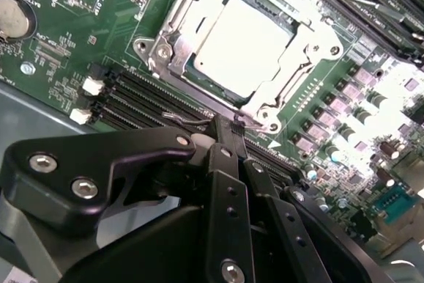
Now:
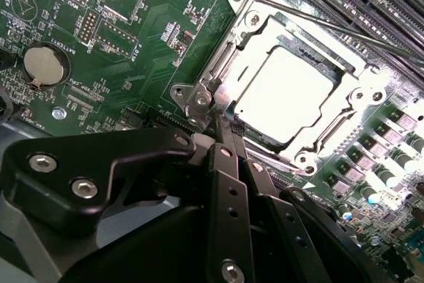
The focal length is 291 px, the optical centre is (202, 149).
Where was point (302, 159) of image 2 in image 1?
[265, 114]
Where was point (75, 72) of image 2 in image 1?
[41, 26]
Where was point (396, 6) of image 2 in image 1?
out of view
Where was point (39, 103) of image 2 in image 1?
[8, 58]
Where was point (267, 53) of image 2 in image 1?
[223, 3]
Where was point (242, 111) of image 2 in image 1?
[201, 63]
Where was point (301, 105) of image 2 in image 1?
[259, 58]
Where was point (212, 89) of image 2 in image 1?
[171, 42]
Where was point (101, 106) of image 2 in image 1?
[68, 61]
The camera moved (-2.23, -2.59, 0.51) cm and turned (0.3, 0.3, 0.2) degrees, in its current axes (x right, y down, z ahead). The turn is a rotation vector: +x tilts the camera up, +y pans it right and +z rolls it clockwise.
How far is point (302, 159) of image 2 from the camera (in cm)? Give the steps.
In image 1: (265, 114)
Lens distortion: small
Corrected for the turn = (265, 114) rotated by (-0.3, -0.3, -0.2) degrees = (263, 115)
Disparity in y = 115 - 159 = -44 px
Pixels from centre = 115 - 149 = -34 px
Depth = (focal length * move down - pixels from centre * move ahead) / disparity = (291 * (-2.59) - (-34) * 0.51) / (-44) = (-753.69 - (-17.34)) / (-44) = -736.35 / (-44) = 16.7 cm
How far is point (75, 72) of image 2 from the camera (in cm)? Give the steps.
In image 1: (41, 26)
Lens distortion: small
Corrected for the turn = (41, 26) rotated by (-0.3, -0.3, -0.2) degrees = (39, 28)
Disparity in y = 28 - 72 = -44 px
Pixels from centre = 28 - 149 = -121 px
Depth = (focal length * move down - pixels from centre * move ahead) / disparity = (291 * (-2.59) - (-121) * 0.51) / (-44) = (-753.69 - (-61.71)) / (-44) = -691.98 / (-44) = 15.7 cm
